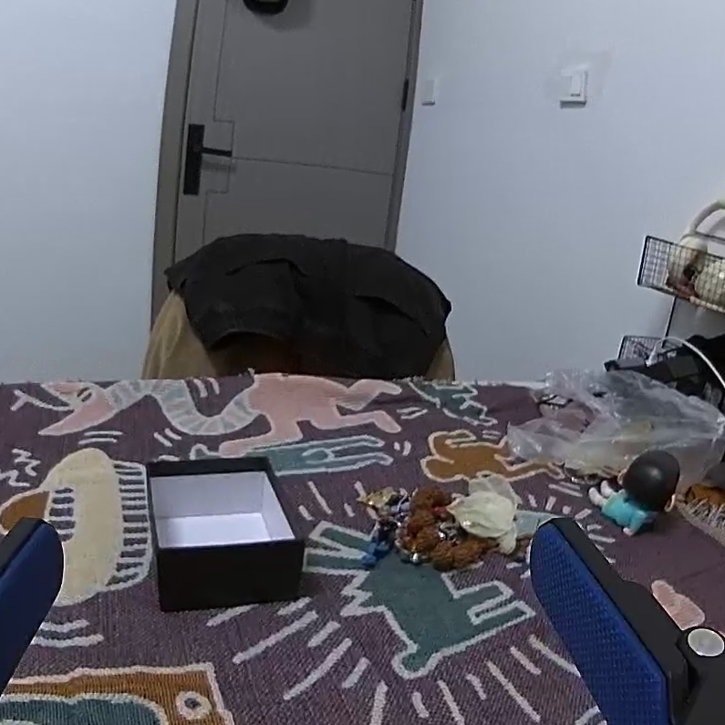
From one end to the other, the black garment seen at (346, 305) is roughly 48.6 centimetres.
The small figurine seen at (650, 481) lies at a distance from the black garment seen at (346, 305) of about 58.5 centimetres.
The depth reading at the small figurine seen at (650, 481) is 46.5 centimetres.
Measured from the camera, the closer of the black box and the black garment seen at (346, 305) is the black box.
